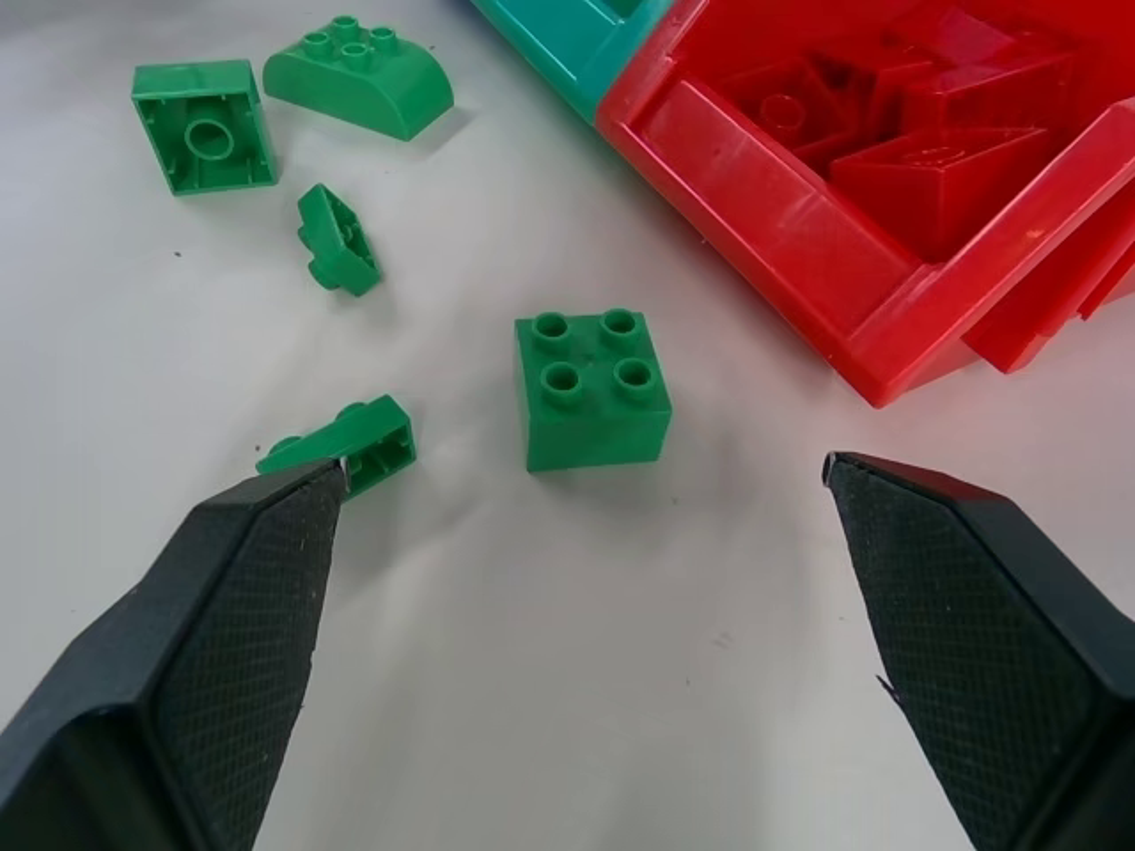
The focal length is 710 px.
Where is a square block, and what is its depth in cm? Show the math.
Pixel: (594, 385)
Endpoints: (588, 316), (602, 466)
Span in the image = √((602 − 588)² + (466 − 316)²) = 151 px
Actual span ≈ 3.5 cm
Depth = focal length × actual span / span in the image = 710 × 3.5 / 151 = 16.5 cm
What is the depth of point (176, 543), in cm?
6.8
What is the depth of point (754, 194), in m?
0.173
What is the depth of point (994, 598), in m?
0.067
